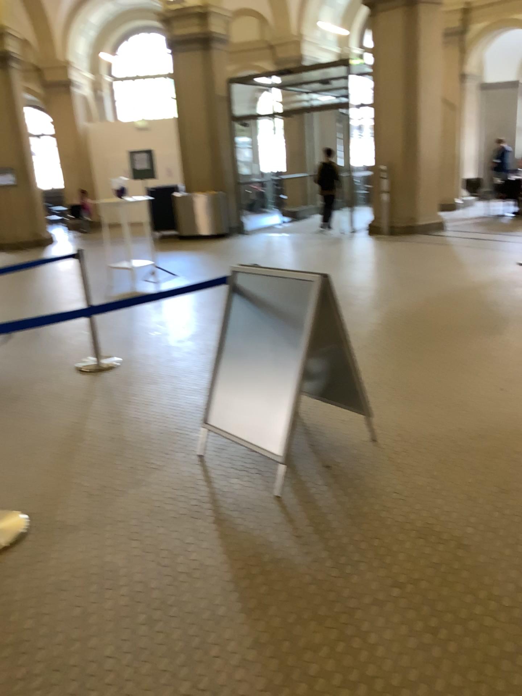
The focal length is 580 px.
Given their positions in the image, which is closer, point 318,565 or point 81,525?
point 318,565

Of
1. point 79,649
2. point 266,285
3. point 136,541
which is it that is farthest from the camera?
point 266,285

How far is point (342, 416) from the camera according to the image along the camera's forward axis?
347 cm

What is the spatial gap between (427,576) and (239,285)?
161 centimetres

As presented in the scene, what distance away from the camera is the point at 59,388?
4.29 meters

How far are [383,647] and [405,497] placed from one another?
0.87 meters

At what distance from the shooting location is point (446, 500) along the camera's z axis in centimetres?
258

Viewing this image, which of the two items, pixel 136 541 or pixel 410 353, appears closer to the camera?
pixel 136 541

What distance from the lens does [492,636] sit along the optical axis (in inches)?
73.4

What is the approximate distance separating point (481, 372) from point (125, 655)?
2999 mm

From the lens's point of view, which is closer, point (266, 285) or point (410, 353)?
point (266, 285)

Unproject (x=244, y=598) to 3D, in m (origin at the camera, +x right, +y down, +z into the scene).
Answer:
(-0.06, 0.91, 2.09)

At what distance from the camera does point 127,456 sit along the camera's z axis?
3191 millimetres

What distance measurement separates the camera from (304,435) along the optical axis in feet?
10.9

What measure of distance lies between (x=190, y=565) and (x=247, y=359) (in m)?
1.05

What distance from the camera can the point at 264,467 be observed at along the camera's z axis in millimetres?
2969

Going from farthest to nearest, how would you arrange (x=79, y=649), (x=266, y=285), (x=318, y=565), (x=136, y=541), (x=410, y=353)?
1. (x=410, y=353)
2. (x=266, y=285)
3. (x=136, y=541)
4. (x=318, y=565)
5. (x=79, y=649)

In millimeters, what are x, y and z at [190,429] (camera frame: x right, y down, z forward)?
(-431, 502, 3477)

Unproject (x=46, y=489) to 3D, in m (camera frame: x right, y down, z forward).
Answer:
(-1.09, 0.73, 2.93)

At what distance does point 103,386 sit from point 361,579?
2.70 m

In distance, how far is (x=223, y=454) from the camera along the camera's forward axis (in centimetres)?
314

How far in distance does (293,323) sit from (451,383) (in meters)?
1.65

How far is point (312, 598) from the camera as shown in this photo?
2068mm
